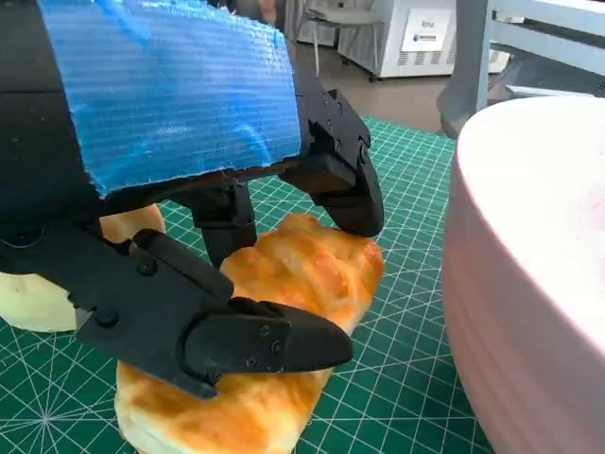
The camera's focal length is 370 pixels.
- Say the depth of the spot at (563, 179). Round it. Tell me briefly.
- 0.17 metres.
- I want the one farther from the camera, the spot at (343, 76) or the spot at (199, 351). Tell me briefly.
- The spot at (343, 76) is the more distant one.
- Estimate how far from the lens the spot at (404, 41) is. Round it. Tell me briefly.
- I'd estimate 2.80 metres.
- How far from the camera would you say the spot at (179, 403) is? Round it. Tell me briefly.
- 0.09 metres or so.
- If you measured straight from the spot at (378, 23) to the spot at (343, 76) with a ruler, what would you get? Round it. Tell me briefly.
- ~0.44 metres
